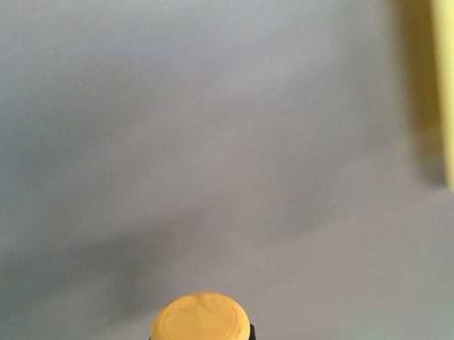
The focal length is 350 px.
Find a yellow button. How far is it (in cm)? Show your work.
Pixel: (201, 330)
Endpoints: (151, 331), (249, 331)
Span in the image = 249 - 151 = 98 px
Real span ~ 3.8 cm
Depth = focal length * real span / span in the image = 350 * 3.8 / 98 = 13.6 cm
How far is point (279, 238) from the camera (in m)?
0.286
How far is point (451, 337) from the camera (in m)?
0.428
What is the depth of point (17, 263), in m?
0.250
